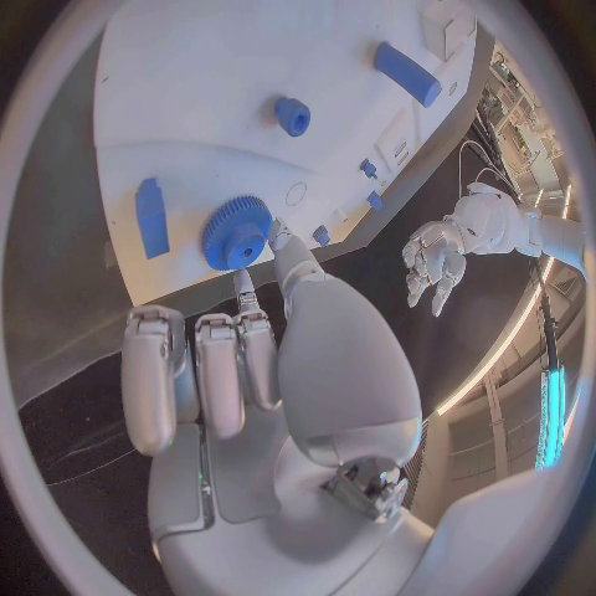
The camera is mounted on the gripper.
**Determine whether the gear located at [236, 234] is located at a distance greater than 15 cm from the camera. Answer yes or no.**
No.

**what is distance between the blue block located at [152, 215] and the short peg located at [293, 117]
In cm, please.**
7 cm.

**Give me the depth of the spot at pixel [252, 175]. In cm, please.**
10 cm.

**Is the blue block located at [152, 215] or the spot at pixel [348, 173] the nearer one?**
The blue block located at [152, 215].

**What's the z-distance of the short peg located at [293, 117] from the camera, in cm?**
6 cm.

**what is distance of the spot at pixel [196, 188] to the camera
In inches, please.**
3 in.

